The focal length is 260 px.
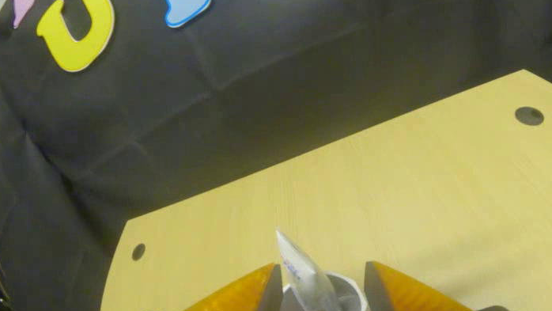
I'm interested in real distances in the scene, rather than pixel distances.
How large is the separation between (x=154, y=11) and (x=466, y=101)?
2.109ft

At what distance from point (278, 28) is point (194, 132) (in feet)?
0.949

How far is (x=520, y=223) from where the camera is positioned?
179 mm

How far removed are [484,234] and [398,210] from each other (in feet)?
0.405

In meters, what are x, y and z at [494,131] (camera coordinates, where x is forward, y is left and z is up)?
(0.293, -0.346, 0.045)

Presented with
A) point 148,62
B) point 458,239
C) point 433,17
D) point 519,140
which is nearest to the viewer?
point 458,239

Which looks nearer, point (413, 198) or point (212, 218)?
point (413, 198)

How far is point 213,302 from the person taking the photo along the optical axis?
98mm

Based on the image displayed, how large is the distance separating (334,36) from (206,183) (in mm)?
462

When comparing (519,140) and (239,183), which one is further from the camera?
(239,183)

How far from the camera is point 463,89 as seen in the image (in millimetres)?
416

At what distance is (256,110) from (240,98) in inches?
1.59

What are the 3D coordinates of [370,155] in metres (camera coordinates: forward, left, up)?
(0.409, -0.160, 0.000)

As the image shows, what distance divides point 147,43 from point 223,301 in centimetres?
51.2

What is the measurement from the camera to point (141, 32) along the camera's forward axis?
1.318ft

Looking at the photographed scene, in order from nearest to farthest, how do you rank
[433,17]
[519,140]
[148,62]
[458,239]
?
1. [458,239]
2. [519,140]
3. [433,17]
4. [148,62]

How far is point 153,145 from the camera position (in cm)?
55.1

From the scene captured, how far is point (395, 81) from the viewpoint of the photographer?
422 mm

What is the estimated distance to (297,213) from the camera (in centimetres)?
38.9

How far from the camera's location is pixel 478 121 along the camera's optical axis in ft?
1.077

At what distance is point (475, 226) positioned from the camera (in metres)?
0.217

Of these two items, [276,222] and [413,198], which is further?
[276,222]

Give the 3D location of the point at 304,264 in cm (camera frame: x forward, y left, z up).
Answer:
(14.2, -1.5, -7.6)
